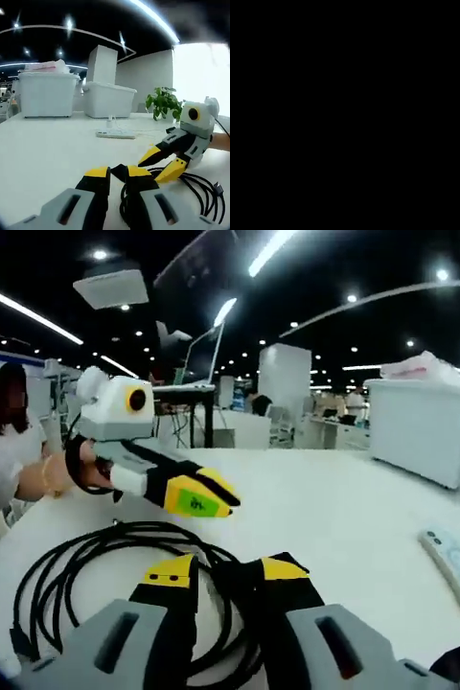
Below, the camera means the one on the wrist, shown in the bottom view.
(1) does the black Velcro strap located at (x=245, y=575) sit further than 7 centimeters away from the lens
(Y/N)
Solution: Y
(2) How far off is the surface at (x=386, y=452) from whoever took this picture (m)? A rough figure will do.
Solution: 0.53 meters
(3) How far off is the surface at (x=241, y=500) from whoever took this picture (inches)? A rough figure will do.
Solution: 11 inches
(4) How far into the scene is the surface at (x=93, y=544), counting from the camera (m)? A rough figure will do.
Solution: 0.15 meters
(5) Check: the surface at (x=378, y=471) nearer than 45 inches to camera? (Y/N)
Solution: Y
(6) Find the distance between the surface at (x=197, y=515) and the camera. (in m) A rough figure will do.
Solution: 0.14 meters
